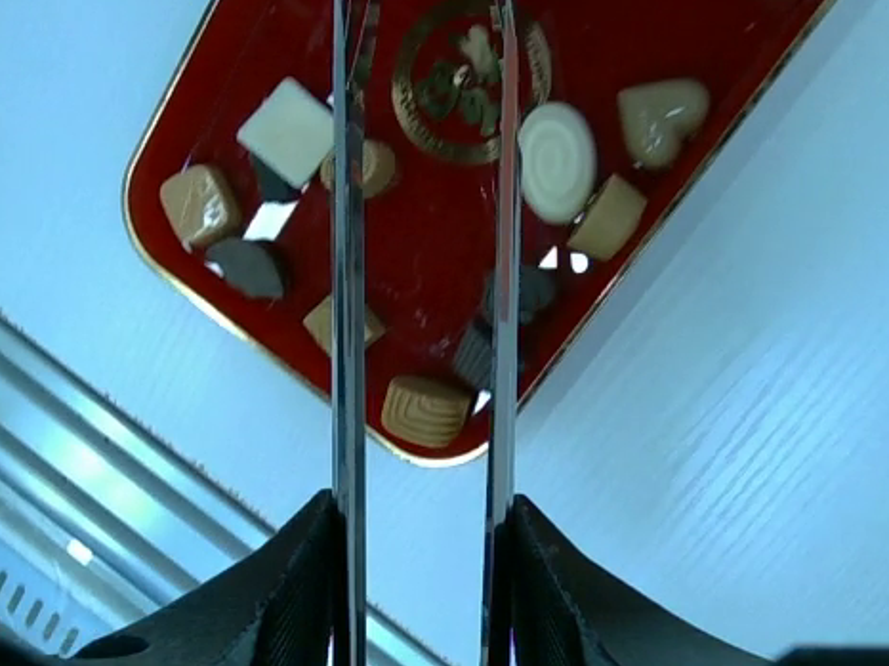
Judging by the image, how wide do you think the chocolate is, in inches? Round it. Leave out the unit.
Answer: 1
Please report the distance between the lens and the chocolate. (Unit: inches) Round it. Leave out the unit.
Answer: 9
